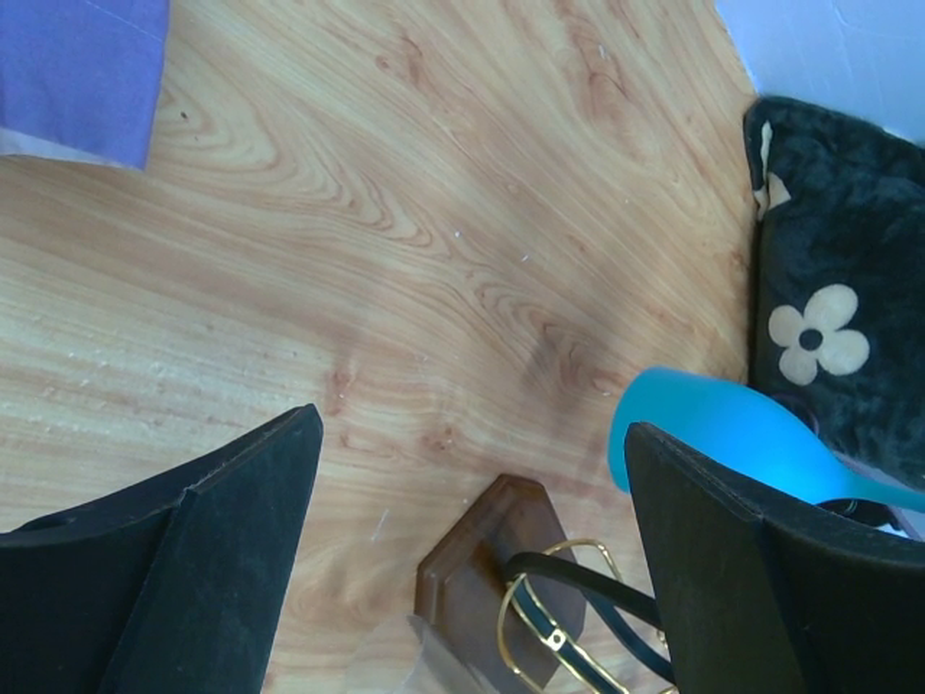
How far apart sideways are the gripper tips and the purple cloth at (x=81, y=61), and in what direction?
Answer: left: 0.133 m
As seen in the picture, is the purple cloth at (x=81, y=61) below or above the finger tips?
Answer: above
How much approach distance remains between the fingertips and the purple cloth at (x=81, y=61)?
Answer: about 0.111 m
